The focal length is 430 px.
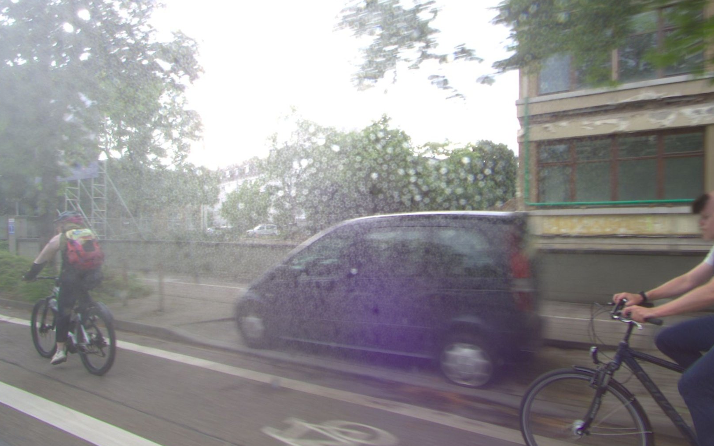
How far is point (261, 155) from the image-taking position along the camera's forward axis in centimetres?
4269

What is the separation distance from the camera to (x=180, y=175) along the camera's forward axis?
35.0 m

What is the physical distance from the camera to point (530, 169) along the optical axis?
17.2 meters

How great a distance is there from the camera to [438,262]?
15.4ft

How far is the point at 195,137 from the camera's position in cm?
3693

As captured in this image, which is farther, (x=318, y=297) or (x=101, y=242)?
(x=318, y=297)

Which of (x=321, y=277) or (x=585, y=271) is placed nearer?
(x=321, y=277)

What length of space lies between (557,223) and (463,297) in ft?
45.6

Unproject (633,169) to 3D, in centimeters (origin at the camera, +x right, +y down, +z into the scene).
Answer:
(1290, -238, 2077)

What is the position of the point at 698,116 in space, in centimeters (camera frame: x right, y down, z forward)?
(1122, -337, 1472)

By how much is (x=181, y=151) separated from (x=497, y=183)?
163 ft

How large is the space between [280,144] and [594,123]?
35.3 metres

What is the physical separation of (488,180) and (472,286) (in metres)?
68.4

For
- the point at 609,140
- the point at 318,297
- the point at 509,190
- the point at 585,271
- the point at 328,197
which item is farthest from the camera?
the point at 509,190

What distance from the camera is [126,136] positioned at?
103 ft

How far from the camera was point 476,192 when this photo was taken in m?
66.9

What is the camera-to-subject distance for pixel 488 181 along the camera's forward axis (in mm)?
67996

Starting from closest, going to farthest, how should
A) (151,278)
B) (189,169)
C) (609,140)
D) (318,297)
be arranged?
1. (318,297)
2. (151,278)
3. (609,140)
4. (189,169)

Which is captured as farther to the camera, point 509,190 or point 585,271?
point 509,190

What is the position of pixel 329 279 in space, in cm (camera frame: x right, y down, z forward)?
(-35, 66, 530)

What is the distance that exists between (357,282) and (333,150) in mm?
36170

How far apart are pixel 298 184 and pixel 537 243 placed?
132 ft

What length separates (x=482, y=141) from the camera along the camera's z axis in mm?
67738
